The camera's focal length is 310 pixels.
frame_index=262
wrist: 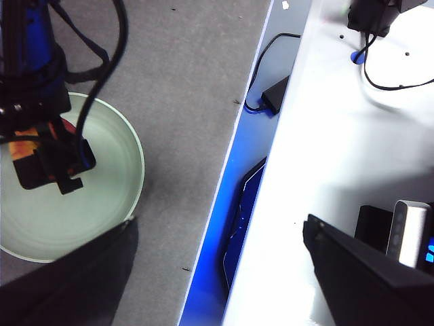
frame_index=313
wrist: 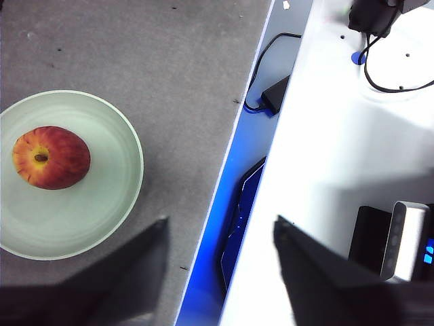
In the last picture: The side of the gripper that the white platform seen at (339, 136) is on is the right.
